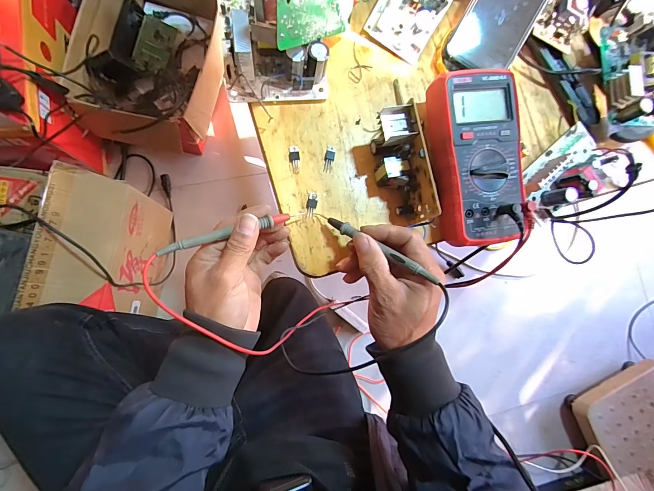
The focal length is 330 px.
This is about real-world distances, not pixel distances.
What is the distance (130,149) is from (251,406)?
731 mm

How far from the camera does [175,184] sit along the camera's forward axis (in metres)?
0.870

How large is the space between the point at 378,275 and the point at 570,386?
39.93 inches

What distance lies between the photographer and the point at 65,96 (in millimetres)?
676

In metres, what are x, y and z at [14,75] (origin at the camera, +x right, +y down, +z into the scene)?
(-0.549, -0.299, 0.586)

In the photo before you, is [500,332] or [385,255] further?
[500,332]

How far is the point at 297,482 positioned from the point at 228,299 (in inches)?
8.32

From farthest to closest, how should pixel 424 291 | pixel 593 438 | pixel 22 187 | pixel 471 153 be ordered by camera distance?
pixel 593 438 > pixel 22 187 > pixel 471 153 > pixel 424 291

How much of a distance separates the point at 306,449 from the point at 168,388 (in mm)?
212

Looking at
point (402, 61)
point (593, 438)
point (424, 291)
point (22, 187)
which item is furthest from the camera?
point (593, 438)

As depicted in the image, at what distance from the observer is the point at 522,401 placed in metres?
0.958

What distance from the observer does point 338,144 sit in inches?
14.76

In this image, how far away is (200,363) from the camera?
281 mm

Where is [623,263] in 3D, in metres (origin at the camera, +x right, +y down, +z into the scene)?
(0.907, 0.055, 1.018)

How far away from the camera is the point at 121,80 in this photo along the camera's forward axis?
2.650 feet

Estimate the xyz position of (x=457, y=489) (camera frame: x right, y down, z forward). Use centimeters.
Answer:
(11.9, 22.3, 30.0)

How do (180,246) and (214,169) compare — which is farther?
(214,169)

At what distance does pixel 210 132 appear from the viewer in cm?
89.8

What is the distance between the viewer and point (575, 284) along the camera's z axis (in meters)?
1.006

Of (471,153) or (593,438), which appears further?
(593,438)

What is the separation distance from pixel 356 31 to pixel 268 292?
0.486 meters

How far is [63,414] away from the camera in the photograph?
0.391 metres

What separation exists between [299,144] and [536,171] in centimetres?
28.1
